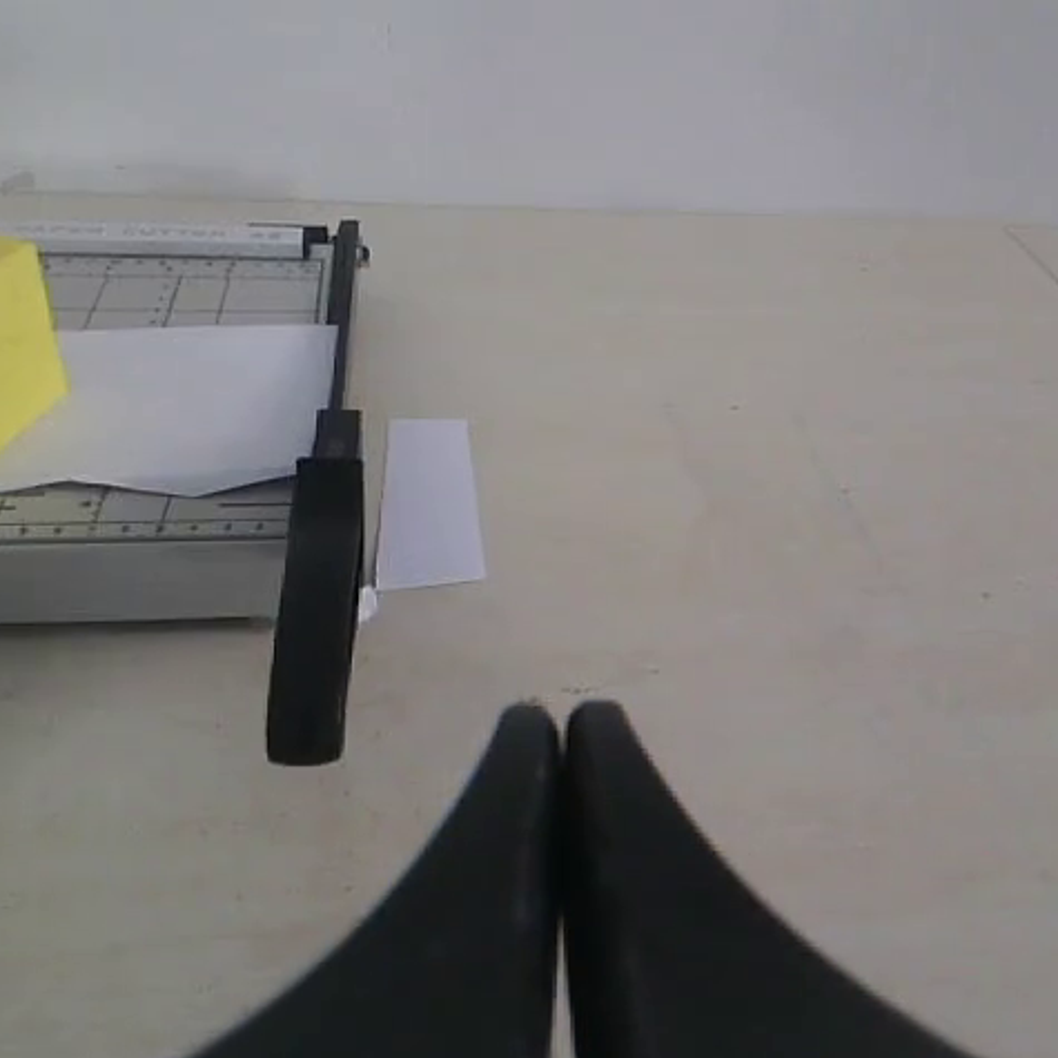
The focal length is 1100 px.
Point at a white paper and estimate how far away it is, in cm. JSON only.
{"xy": [428, 535], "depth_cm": 41.3}
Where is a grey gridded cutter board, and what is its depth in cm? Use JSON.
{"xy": [52, 555], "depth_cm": 34.1}
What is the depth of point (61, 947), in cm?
27.7
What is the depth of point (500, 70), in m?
0.618
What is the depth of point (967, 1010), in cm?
28.0
